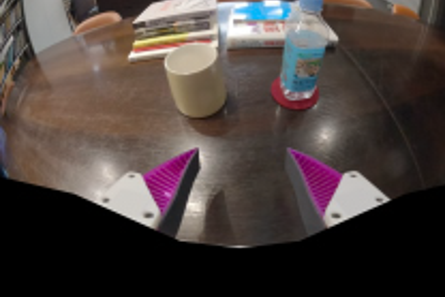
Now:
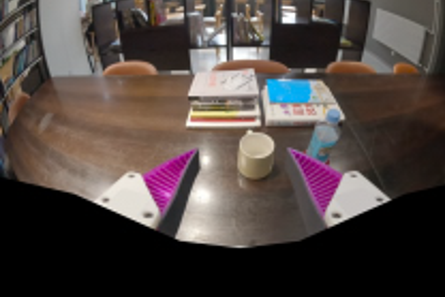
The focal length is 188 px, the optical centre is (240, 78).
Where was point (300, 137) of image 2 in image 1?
[274, 61]
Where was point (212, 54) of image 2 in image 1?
hidden
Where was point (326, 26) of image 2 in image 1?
out of view
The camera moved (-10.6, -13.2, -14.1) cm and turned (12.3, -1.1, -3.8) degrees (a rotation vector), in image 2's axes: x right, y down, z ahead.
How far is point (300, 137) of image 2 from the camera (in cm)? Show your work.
In image 1: (274, 61)
Lens distortion: too large to triangulate
Depth by eye ≈ 54.1 cm
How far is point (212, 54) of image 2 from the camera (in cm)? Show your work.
In image 1: hidden, so can't triangulate
Depth by eye ≈ 334.8 cm
